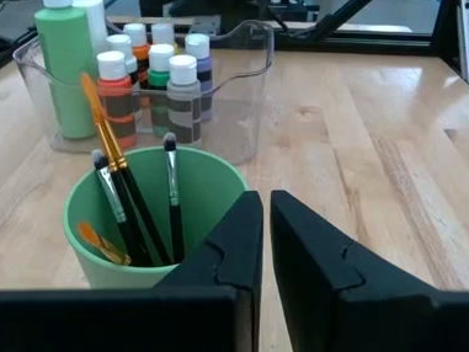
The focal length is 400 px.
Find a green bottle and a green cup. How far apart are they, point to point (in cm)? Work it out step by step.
Green bottle: pixel (62, 20), depth ≈ 38.3 cm
Green cup: pixel (212, 185), depth ≈ 21.8 cm
Difference in the image plane ≈ 20.4 cm
Depth difference = 38.3 − 21.8 = 16.5 cm
Distance = √(difference in the image plane² + depth difference²) = √(20.4² + 16.5²) = 26.2 cm
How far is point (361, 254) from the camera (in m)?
0.07
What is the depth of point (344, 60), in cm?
67.0
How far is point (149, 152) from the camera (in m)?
0.22
